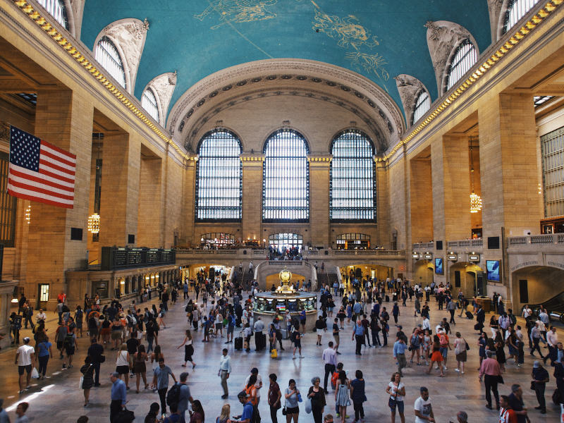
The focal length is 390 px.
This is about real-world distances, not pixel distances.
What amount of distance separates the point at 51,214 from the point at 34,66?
6.93 meters

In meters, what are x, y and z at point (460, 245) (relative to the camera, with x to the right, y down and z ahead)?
(11.50, 2.21, 25.38)

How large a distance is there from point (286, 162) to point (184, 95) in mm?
13650

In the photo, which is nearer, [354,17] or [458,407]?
[458,407]

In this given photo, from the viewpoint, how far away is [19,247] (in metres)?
26.4

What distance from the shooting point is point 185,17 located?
86.7 ft

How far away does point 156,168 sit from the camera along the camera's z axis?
3519 centimetres

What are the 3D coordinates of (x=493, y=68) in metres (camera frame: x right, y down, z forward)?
(11.23, -7.57, 20.83)

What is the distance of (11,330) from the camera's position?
13727 mm

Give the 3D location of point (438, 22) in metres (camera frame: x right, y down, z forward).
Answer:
(9.94, -11.99, 24.89)

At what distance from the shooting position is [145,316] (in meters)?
13.8

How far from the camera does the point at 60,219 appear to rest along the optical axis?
766 inches

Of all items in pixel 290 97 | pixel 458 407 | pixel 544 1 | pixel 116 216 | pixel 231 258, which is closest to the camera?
pixel 458 407

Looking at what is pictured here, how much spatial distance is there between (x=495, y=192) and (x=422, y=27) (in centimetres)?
1260

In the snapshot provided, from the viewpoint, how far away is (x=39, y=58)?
17.3 metres

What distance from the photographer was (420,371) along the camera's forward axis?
33.9 ft

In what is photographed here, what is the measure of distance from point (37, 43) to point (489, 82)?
22.3 metres

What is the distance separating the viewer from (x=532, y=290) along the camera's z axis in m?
19.3

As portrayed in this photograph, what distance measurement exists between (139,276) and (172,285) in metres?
3.78

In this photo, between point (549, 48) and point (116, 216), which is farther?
point (116, 216)

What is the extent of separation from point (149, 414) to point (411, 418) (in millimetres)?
4894

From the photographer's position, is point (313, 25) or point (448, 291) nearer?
point (448, 291)

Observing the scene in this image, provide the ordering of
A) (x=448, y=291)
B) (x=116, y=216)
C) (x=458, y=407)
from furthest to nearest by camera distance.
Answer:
(x=116, y=216) → (x=448, y=291) → (x=458, y=407)
